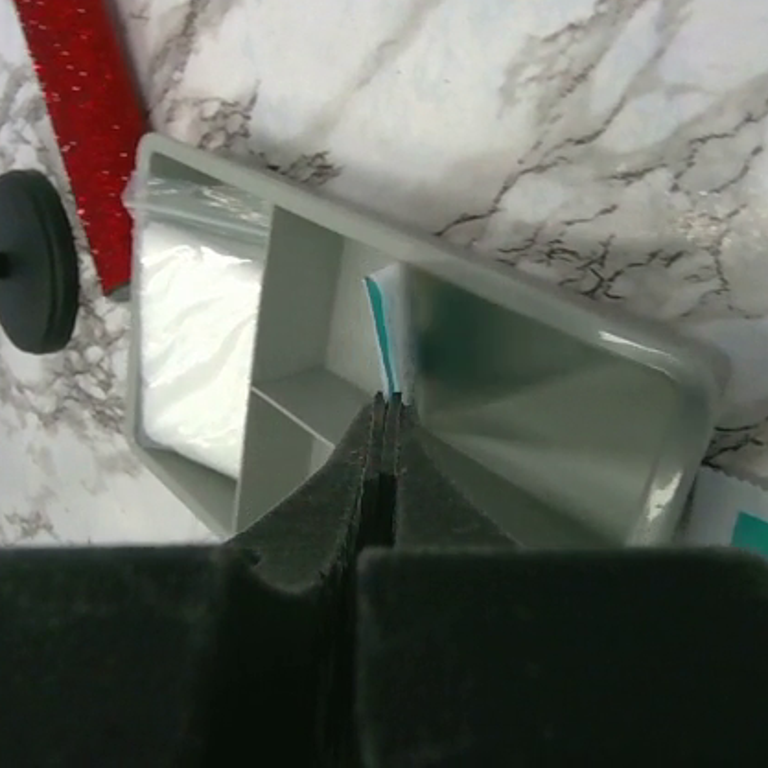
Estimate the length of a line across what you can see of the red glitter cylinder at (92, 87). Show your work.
True span ≈ 3.9 cm
Edge pixels: (46, 102), (131, 76)
Apparent span = sqrt((131 - 46)^2 + (102 - 76)^2) = 89 px
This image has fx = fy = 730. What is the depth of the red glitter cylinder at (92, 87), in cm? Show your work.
Distance = focal length * true span / apparent span = 730 * 3.9 / 89 = 32.0 cm
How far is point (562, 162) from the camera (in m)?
0.199
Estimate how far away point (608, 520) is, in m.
0.204
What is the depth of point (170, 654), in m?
0.032
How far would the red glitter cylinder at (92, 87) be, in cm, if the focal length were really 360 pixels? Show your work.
Distance = focal length * true span / apparent span = 360 * 3.9 / 89 = 15.8 cm
